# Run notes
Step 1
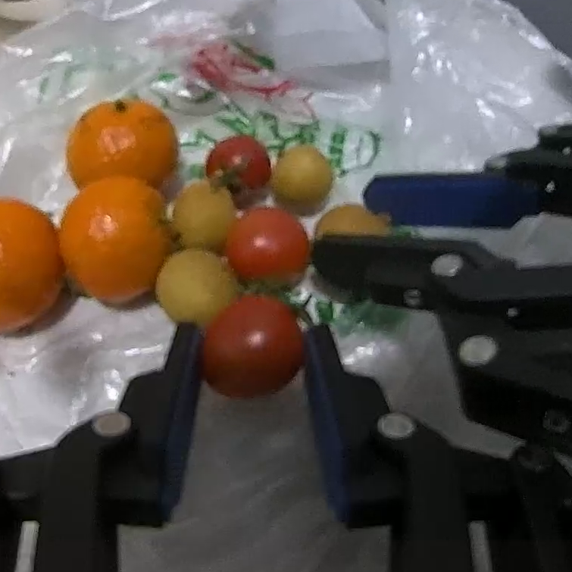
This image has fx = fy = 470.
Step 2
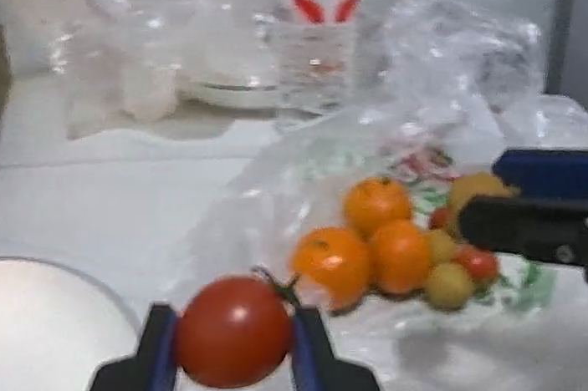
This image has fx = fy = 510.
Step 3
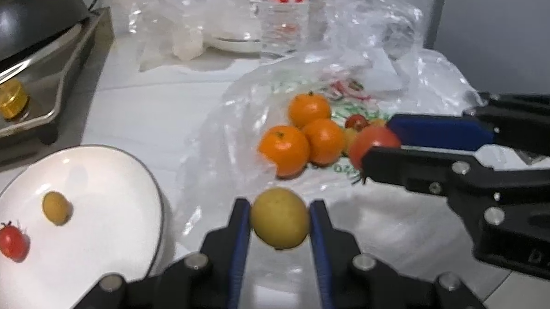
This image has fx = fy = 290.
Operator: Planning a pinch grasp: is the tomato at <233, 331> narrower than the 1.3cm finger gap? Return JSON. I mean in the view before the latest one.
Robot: {"result": false}
